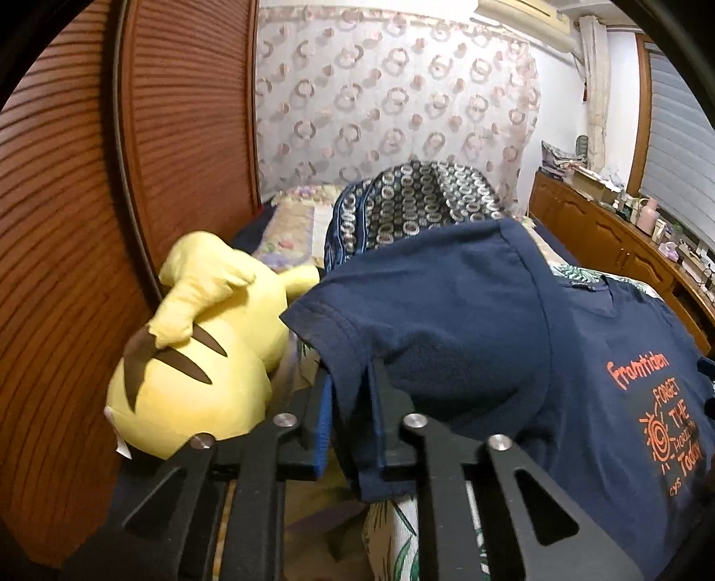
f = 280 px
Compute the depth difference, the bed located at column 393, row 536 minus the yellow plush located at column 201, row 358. -0.195 meters.
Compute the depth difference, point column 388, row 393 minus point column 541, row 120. -1.366 meters.
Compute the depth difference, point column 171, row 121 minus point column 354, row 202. 0.149 meters.
